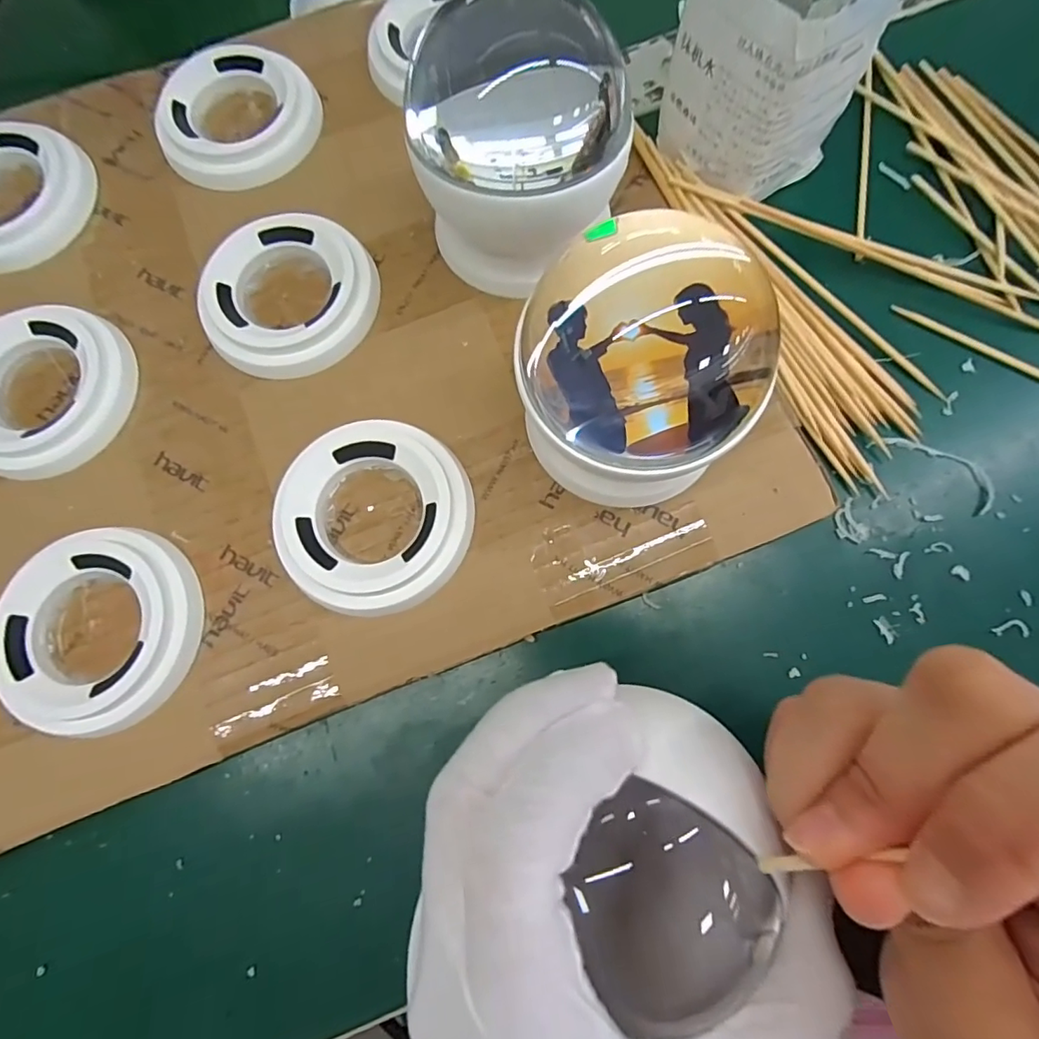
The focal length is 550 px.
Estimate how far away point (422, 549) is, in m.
0.193
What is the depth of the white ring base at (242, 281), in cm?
22.3
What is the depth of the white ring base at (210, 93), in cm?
24.6
